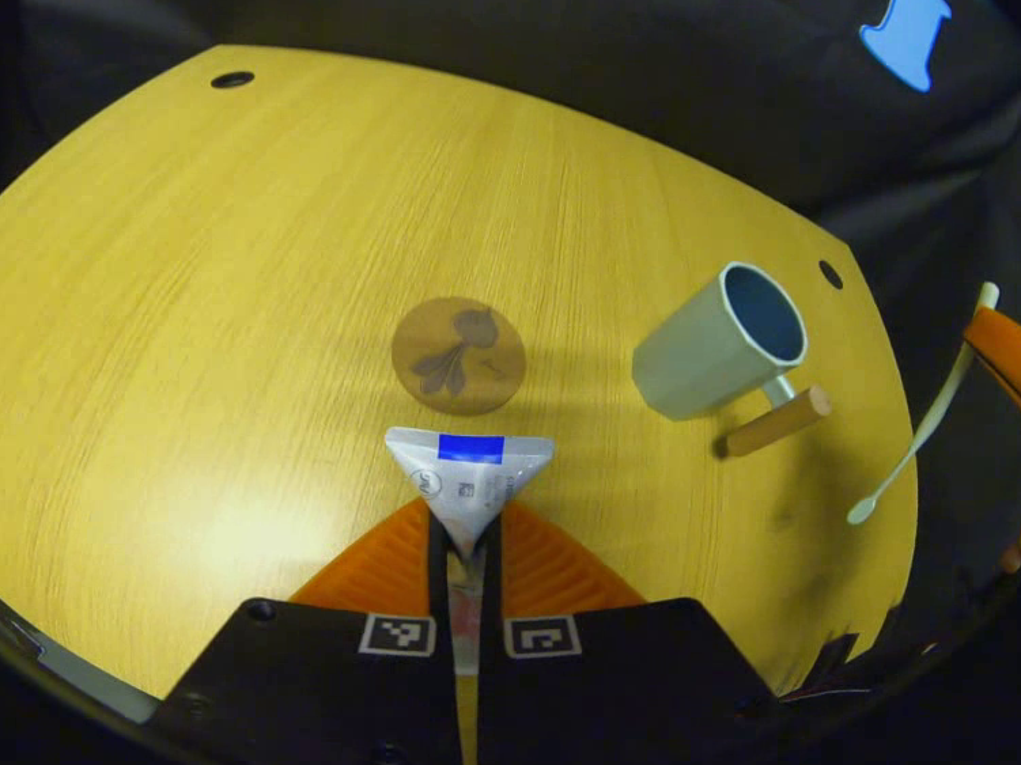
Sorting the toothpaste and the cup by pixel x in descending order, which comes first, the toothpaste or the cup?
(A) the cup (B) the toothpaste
(A) the cup

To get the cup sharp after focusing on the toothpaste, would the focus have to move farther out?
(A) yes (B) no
(A) yes

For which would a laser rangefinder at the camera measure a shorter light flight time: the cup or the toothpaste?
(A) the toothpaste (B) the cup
(A) the toothpaste

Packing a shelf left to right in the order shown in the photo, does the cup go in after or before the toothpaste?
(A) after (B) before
(A) after

